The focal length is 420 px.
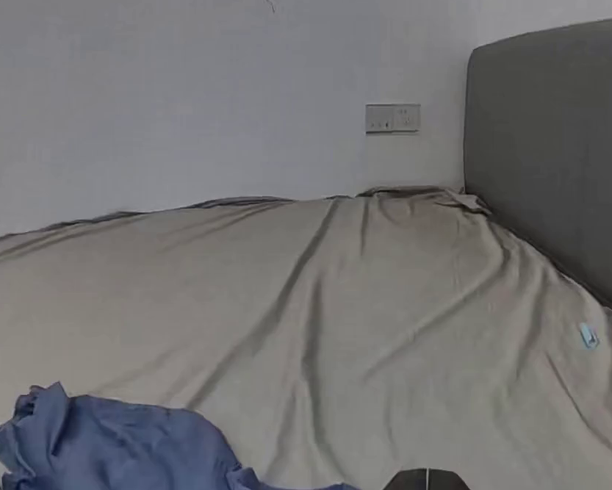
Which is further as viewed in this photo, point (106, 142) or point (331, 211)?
point (106, 142)

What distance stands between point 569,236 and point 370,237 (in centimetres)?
46.3

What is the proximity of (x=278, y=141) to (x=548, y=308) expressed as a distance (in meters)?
1.02

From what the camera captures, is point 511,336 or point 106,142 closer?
point 511,336

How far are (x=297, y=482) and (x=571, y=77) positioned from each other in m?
0.80

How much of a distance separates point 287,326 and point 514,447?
38.6cm

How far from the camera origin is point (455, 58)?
1.25m

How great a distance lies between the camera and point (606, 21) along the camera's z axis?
1.716ft

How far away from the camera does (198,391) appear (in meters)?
0.52

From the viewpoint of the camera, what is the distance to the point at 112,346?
650 millimetres

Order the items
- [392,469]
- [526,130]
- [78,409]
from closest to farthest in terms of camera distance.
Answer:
[392,469], [78,409], [526,130]

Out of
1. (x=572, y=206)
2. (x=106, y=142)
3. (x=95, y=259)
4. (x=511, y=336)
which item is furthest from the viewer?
(x=106, y=142)

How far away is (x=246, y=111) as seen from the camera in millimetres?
1347

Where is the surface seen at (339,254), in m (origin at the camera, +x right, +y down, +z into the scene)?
(0.073, 0.021, 0.917)

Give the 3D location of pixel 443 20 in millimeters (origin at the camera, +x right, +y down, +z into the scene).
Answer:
(396, -748, 1208)

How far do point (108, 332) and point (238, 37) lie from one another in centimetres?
98.5

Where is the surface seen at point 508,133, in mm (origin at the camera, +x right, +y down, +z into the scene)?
(497, -302, 965)

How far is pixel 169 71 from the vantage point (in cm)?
130.3

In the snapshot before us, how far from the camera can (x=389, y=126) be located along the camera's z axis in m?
1.35

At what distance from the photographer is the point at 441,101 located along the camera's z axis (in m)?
1.30

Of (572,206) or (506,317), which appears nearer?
(506,317)

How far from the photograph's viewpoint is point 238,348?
0.61m

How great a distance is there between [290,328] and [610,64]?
0.68 m
